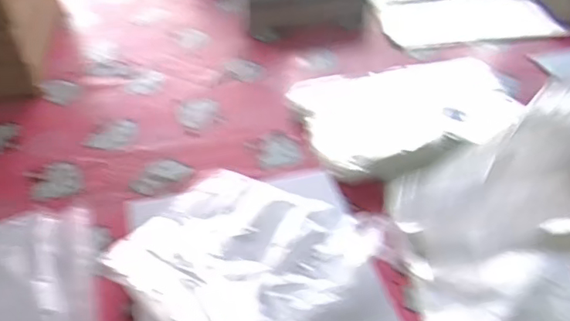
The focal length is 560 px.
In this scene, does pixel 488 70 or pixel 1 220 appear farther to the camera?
pixel 488 70

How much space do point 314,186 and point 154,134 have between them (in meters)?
0.307

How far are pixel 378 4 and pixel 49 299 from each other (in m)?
0.892

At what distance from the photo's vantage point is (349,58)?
1.069 meters

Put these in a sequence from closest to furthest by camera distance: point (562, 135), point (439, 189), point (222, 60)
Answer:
1. point (562, 135)
2. point (439, 189)
3. point (222, 60)

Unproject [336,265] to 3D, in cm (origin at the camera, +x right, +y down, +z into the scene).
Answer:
(5.4, 11.2, 59.0)

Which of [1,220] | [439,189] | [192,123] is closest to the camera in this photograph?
[439,189]

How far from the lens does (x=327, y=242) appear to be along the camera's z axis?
0.621m

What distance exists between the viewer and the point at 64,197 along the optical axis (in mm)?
754

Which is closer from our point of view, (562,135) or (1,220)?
(562,135)

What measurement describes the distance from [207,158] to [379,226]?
0.325m

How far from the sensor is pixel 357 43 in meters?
1.108

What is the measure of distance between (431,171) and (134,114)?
575 millimetres

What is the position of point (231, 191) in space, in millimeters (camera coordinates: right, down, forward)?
(-67, 39, 682)

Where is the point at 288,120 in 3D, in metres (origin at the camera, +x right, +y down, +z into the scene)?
(0.004, -0.062, 0.889)

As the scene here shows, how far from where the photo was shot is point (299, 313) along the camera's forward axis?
1.791 feet

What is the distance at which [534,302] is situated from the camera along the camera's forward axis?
0.624 metres

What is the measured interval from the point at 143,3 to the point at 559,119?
0.996 metres

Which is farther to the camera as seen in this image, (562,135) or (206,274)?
(206,274)

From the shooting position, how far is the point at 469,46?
111.5 cm

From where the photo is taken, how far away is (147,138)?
2.852 ft

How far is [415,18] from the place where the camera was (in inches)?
45.47

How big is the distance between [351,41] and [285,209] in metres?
0.558
